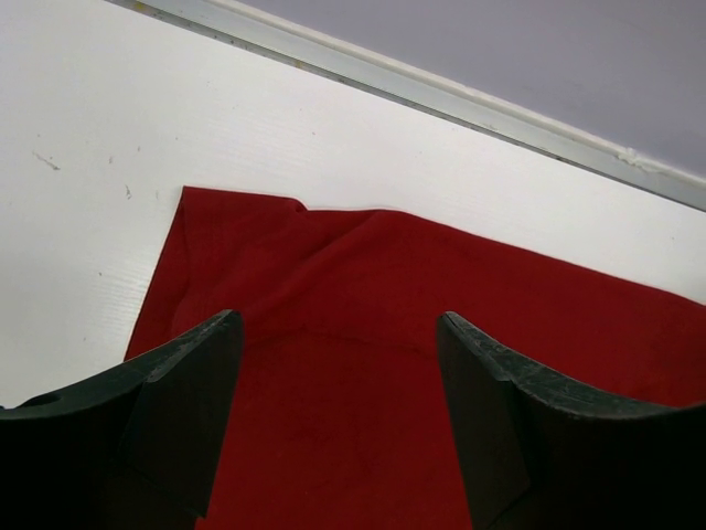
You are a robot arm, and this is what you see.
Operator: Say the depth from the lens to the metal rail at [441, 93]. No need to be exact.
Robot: 15 in
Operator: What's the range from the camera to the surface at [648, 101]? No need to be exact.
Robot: 14 in
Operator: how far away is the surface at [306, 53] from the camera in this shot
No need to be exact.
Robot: 14 in
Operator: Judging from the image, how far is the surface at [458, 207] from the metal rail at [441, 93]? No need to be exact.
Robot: 4 in
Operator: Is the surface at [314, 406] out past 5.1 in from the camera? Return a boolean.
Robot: true
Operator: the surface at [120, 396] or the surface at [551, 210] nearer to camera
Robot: the surface at [120, 396]
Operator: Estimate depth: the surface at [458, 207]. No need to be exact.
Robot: 14 in
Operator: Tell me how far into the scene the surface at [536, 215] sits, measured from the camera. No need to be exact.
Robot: 15 in
